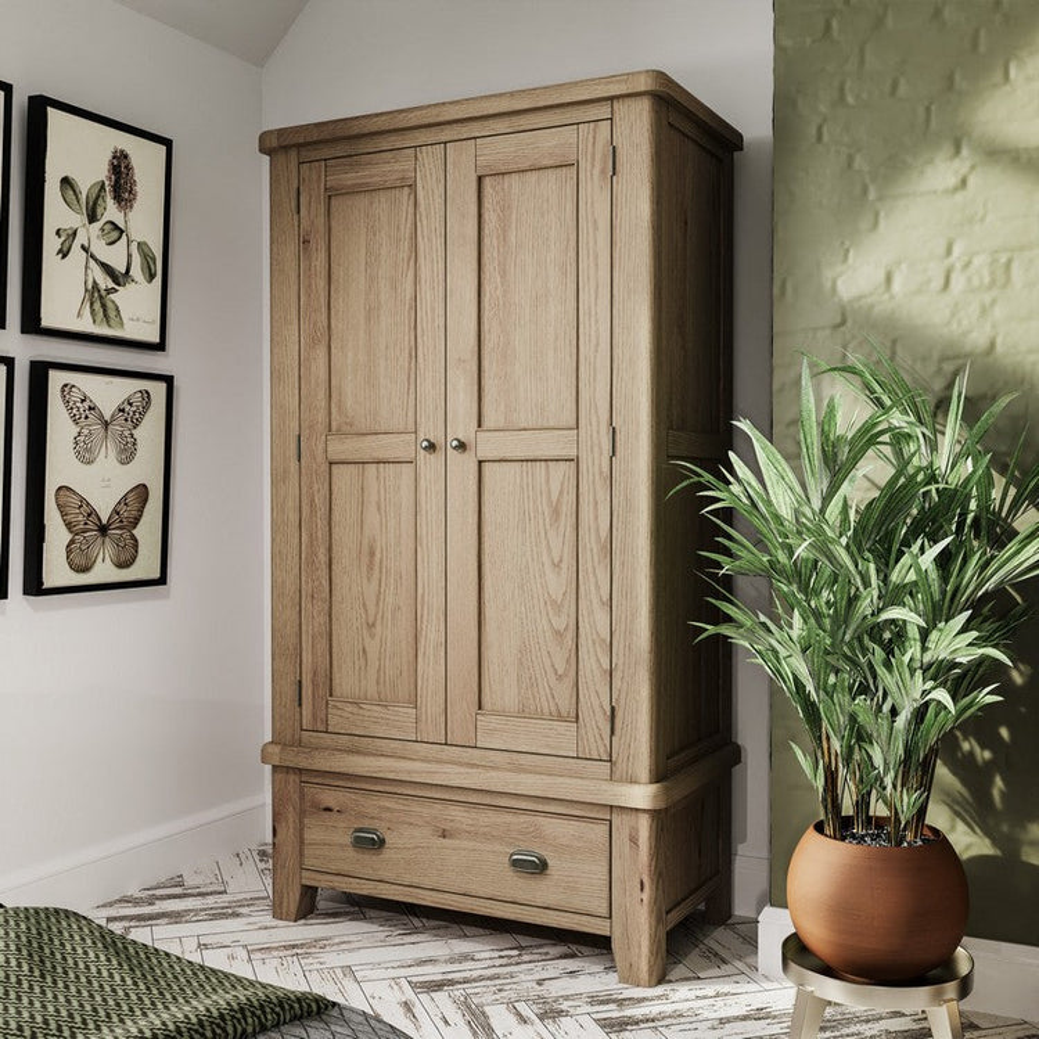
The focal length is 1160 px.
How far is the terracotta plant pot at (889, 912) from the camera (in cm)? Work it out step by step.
Endpoints: (786, 900), (969, 900)
Real size ≈ 33.0 cm
Size in the image = 969 − 786 = 183 px
Distance from the camera = focal length × real size ÷ size in the image = 1160 × 33.0 ÷ 183 = 209.2 cm
